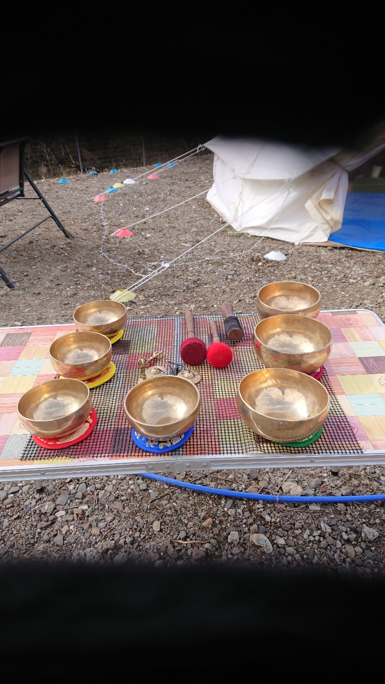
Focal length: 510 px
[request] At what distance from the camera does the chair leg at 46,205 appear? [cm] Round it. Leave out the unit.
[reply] 315
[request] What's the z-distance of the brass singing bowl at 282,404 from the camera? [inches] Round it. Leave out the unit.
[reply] 48
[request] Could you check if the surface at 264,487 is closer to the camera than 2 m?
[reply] yes
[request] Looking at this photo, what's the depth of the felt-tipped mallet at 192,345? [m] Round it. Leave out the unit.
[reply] 1.37
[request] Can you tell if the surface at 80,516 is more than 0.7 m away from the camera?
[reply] yes
